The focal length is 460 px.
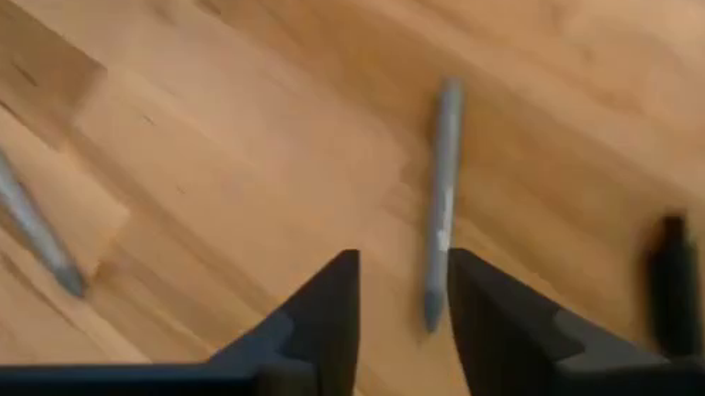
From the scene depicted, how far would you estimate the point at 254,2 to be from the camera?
0.188 meters

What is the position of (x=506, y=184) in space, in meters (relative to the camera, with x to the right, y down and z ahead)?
(0.054, -0.005, 0.160)

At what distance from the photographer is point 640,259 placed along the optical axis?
0.149 m

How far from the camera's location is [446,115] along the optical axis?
0.166m

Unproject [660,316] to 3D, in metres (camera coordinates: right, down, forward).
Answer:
(0.100, 0.038, 0.146)

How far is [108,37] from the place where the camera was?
204 millimetres

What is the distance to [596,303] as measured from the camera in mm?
151

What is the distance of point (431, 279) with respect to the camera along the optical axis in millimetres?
164

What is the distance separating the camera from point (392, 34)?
0.568 feet

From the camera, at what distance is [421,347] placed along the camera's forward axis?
164 millimetres

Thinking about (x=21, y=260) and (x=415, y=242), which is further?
(x=21, y=260)

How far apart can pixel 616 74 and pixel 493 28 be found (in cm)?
4.5

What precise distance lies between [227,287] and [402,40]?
118 mm

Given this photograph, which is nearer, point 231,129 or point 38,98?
point 231,129

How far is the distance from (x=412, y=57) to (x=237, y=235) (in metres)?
0.097

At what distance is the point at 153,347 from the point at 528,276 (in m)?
0.149

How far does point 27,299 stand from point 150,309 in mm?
62

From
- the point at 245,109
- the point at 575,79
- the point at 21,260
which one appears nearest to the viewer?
the point at 575,79

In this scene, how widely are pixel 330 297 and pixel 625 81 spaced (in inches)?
5.32

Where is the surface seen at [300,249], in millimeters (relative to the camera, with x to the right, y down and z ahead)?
(-20, 20, 177)

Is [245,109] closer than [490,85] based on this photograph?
No

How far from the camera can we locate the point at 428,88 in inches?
6.65

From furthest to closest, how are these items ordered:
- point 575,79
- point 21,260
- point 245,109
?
point 21,260 → point 245,109 → point 575,79
